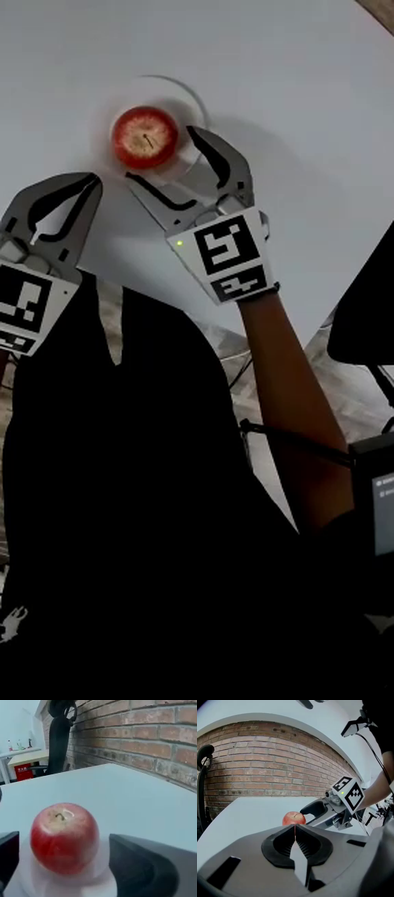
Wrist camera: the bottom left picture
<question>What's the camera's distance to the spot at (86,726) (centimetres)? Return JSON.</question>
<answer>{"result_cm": 66.6}</answer>
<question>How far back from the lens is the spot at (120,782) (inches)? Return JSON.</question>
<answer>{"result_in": 15.4}</answer>
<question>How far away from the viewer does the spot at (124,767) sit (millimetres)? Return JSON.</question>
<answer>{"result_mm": 521}</answer>
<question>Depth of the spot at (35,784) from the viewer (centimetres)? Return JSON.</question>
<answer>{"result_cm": 35.9}</answer>
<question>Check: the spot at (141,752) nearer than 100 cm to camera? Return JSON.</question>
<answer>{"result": true}</answer>
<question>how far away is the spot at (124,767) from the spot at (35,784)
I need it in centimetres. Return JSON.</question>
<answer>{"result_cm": 39.8}</answer>
